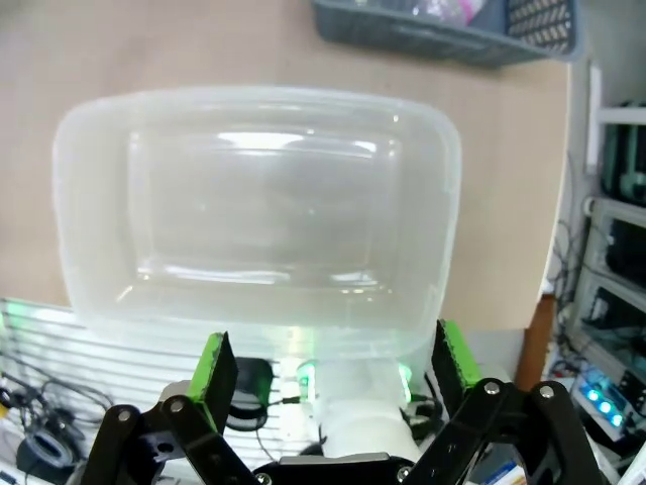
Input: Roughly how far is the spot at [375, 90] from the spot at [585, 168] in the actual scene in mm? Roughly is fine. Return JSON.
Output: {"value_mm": 1323}
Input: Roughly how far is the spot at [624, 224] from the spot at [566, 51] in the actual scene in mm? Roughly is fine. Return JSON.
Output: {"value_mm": 1316}
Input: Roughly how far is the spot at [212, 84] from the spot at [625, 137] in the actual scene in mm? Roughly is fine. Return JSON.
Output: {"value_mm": 1496}
